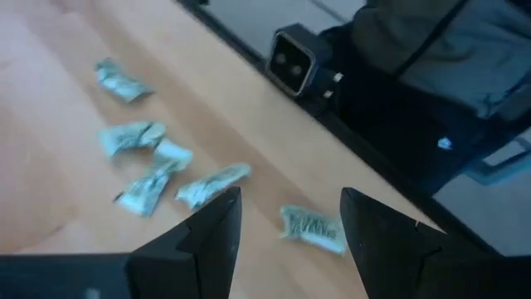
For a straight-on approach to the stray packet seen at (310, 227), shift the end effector 1.7 centimeters to the right and 4.9 centimeters down.
